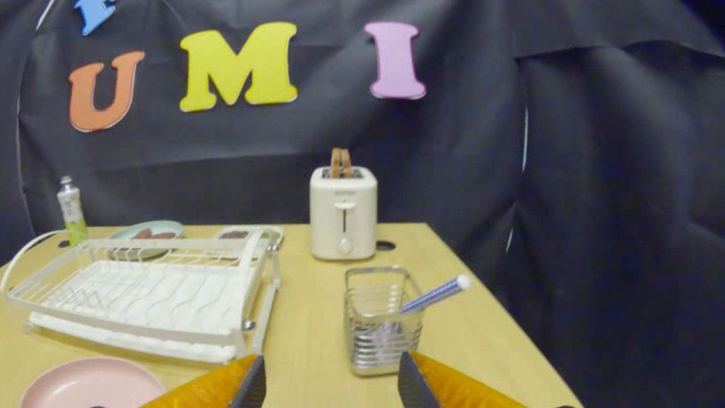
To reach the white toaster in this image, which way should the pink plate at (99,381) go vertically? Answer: up
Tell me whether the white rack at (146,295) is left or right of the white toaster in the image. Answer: left
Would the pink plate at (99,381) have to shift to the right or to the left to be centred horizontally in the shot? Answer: right
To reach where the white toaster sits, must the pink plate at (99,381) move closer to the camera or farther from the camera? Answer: farther
